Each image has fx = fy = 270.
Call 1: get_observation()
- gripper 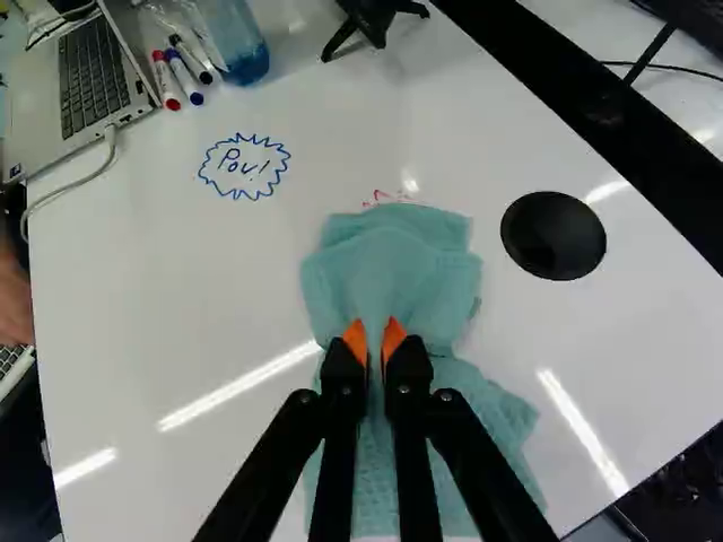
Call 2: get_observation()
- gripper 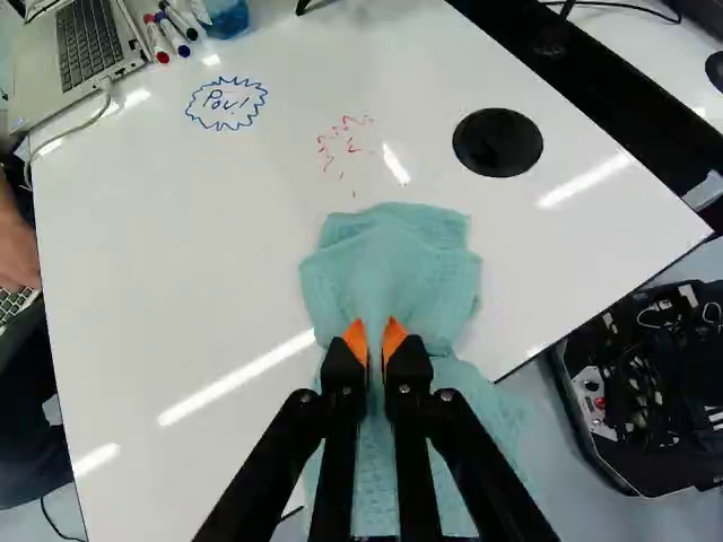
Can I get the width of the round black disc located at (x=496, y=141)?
Close to 91 millimeters.
